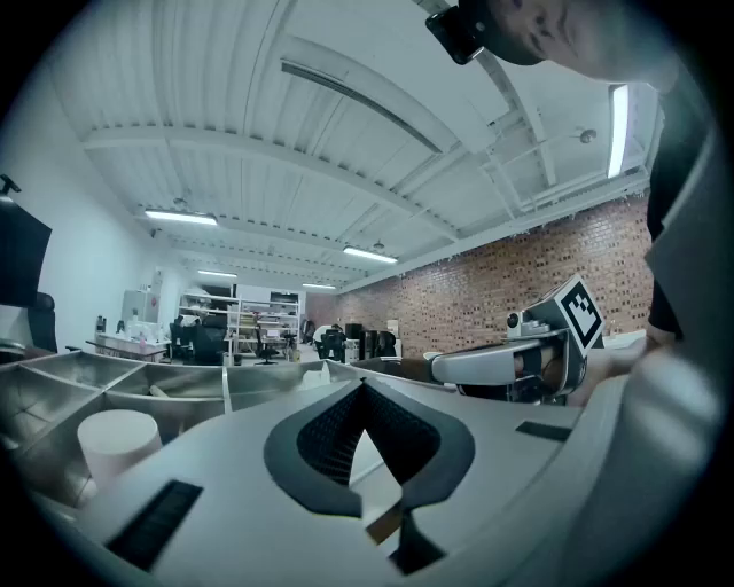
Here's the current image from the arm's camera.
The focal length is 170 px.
Question: How far back from the lens is the spot at pixel [305, 248]?
Options: 19.6 ft | 11.8 ft | 32.6 ft | 54.2 ft
Answer: 11.8 ft

Question: Need the camera-distance difference: the spot at pixel [353, 287] minus the spot at pixel [280, 201].
Options: 14.6 ft | 8.5 ft
Answer: 8.5 ft

Question: So how far away from us is the spot at pixel [438, 312] in this picture?
Options: 47.9 ft | 100.7 ft | 22.8 ft | 10.9 ft
Answer: 10.9 ft

